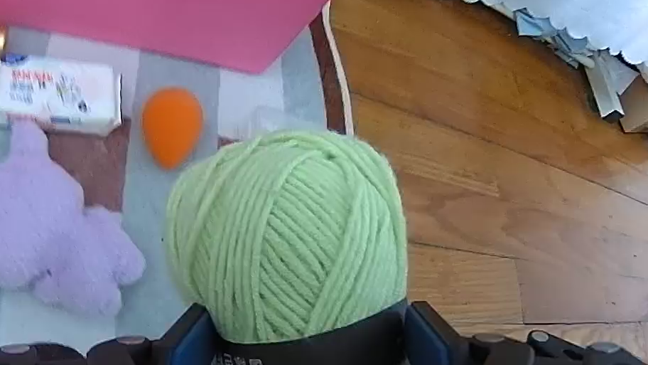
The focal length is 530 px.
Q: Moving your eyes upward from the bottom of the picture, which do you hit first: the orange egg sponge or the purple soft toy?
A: The purple soft toy
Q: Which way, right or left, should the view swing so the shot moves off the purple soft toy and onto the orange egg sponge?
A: Right
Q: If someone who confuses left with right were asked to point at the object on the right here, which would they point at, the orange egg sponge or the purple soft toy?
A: The purple soft toy
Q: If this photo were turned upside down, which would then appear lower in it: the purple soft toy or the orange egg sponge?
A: The orange egg sponge
